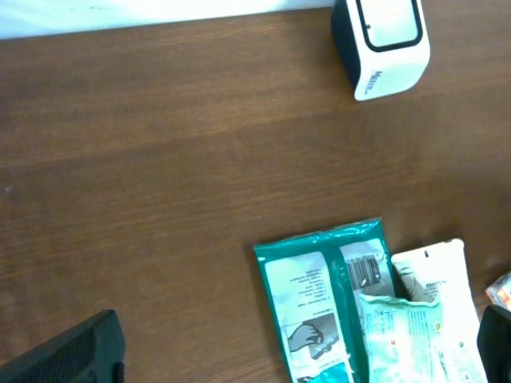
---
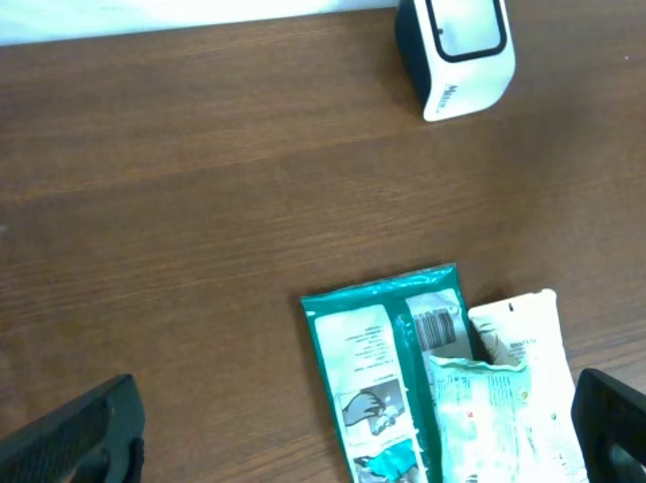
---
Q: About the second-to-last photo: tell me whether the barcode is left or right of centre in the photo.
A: right
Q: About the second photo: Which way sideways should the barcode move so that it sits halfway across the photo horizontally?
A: left
